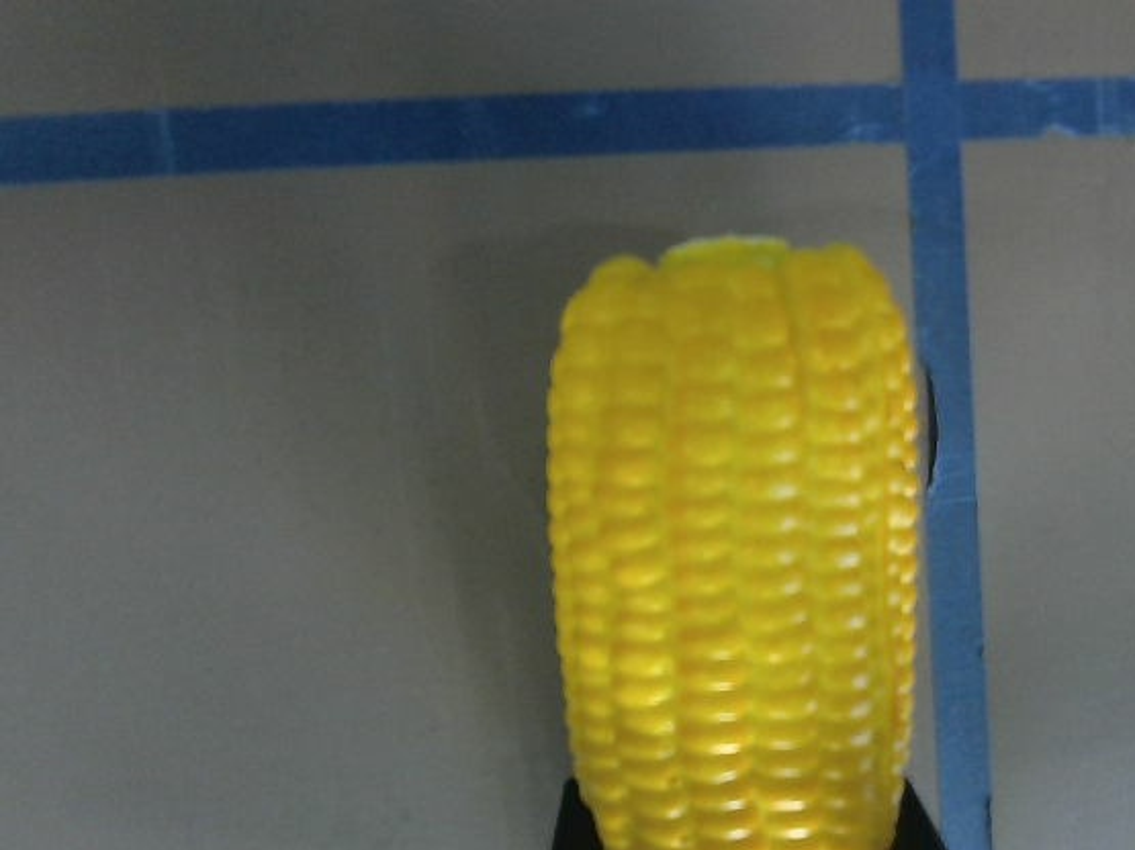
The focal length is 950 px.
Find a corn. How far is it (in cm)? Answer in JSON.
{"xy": [733, 403], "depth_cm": 11.6}
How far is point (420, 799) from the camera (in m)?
0.157
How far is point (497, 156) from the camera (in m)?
0.149
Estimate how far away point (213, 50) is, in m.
0.141
